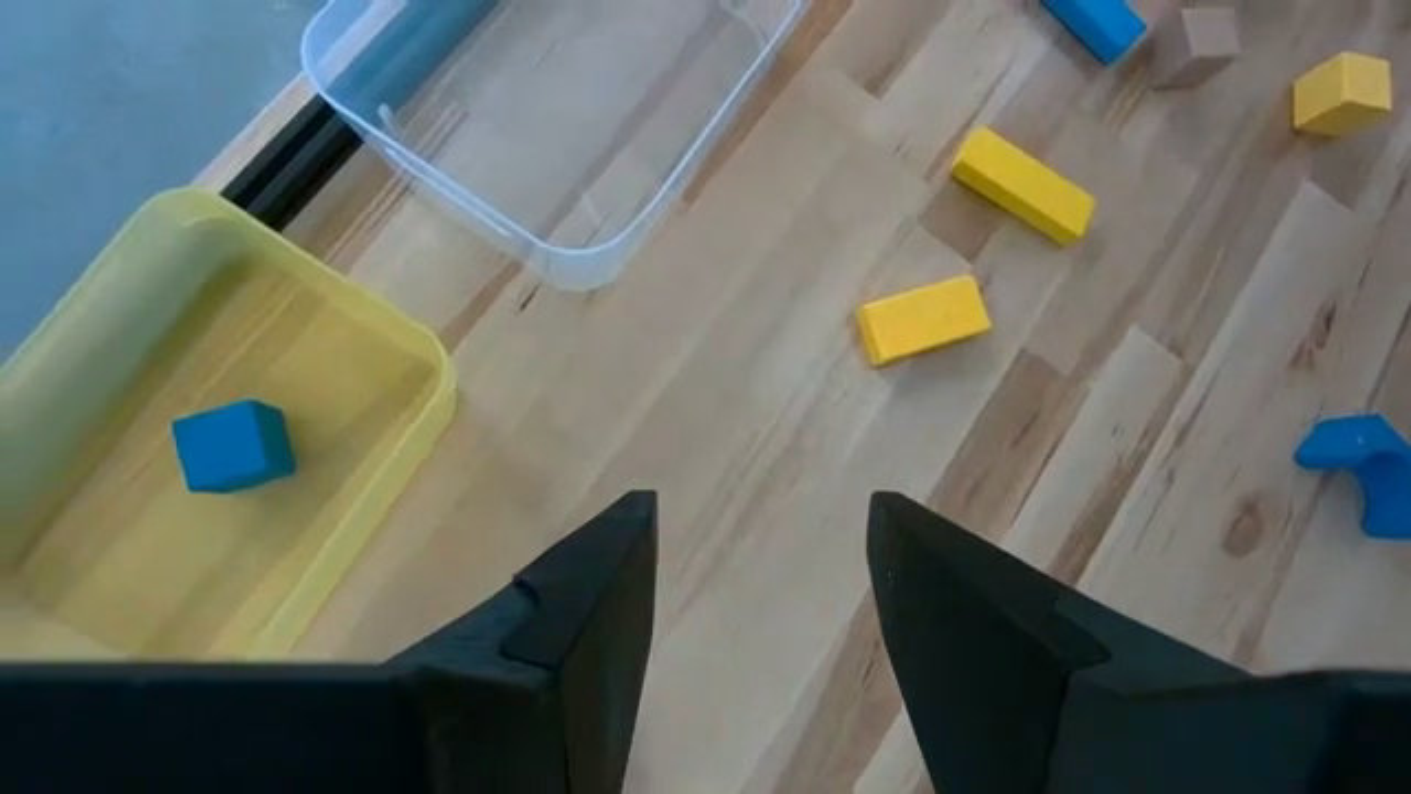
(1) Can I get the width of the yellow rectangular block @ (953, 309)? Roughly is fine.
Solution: approximately 3 cm
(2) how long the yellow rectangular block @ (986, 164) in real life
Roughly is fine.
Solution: approximately 8 cm
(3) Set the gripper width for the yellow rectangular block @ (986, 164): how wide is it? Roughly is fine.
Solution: approximately 3 cm
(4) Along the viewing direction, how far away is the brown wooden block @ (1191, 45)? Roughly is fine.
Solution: approximately 38 cm
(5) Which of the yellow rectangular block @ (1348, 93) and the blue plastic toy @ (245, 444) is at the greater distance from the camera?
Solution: the yellow rectangular block
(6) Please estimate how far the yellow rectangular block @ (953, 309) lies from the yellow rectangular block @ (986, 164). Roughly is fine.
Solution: approximately 8 cm
